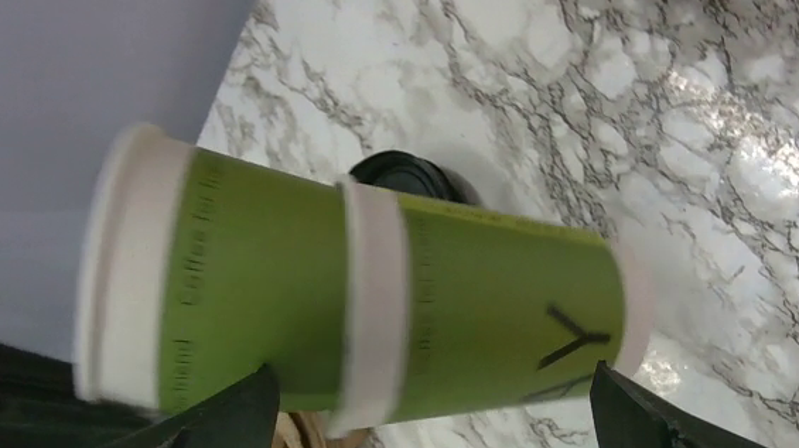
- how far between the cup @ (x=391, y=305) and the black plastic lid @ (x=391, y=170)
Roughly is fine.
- 20 cm
